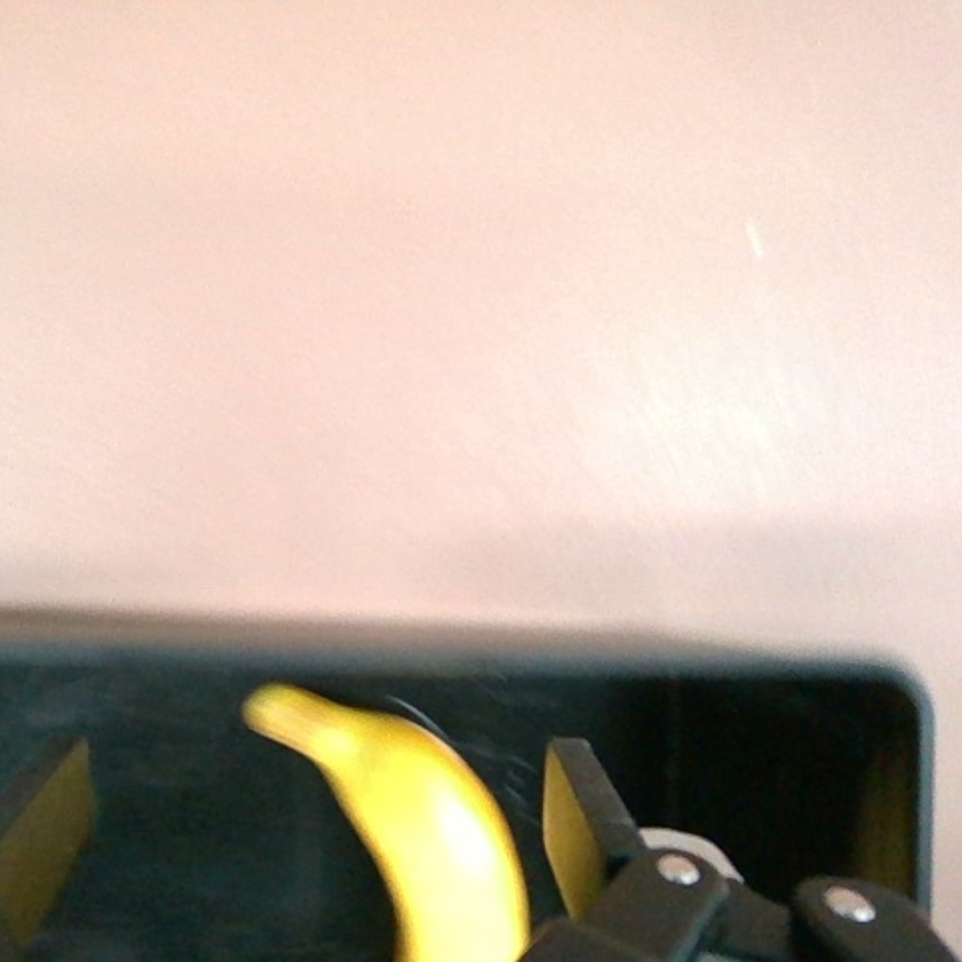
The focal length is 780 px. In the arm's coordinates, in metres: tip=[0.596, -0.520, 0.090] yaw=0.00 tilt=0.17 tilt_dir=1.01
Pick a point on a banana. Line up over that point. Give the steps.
Banana: pixel (425, 816)
Spot straight below the gripper: (310, 692)
Gap right in the picture ≈ 0.034 m
Gap up in the picture ≈ -0.033 m
Picture right, in the arm's axes = (cos(yaw), sin(yaw)) = (cos(0.00), sin(0.00)) = (1.000, 0.000)
Picture up, in the arm's axes = (-sin(yaw), cos(yaw)) = (0.000, 1.000)
Move = gap right × picture right + gap up × picture up = 0.034 × (1.000, 0.000) + (-0.033) × (0.000, 1.000) = (0.034, -0.033) m
New position = tip + move = (0.596, -0.520) + (0.034, -0.033) = (0.630, -0.553) m
Length of the move = √(0.034² + (-0.033)²) = 0.047 m
Lined up before moving (within 0.02 m)? 0.047 ≥ 0.02, so no
